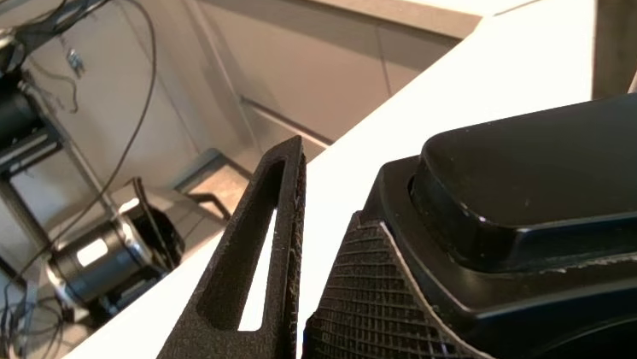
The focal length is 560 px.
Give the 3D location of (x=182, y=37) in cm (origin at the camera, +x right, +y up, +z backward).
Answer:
(-32.9, 34.3, -135.9)

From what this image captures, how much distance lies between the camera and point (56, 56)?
4.082 feet

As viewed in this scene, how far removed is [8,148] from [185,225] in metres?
0.480

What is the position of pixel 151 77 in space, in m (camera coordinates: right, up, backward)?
(-0.434, 0.265, -1.466)

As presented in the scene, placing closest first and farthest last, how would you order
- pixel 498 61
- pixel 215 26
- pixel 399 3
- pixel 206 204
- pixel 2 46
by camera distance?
1. pixel 498 61
2. pixel 399 3
3. pixel 2 46
4. pixel 215 26
5. pixel 206 204

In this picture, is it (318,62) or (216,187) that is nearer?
(318,62)

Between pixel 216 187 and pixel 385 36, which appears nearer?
pixel 385 36

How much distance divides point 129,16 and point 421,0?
0.910 metres

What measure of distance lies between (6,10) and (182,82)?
0.515 m

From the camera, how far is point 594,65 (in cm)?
43.2

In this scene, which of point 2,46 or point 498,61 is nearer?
point 498,61

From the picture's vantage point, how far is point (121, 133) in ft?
4.802

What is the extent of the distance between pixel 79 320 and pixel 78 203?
29.8 centimetres

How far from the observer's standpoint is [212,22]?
1.174 meters

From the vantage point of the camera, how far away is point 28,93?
3.438 feet

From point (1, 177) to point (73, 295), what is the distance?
262 millimetres

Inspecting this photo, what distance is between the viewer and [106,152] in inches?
57.24

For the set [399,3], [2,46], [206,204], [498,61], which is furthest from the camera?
[206,204]

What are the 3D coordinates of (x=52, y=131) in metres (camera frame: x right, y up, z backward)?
(-0.508, 0.092, -1.076)

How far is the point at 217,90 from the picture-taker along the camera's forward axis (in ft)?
4.648

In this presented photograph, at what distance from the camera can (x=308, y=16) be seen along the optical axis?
0.882m

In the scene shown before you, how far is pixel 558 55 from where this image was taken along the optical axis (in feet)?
1.696

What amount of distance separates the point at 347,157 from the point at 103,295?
73.8 cm
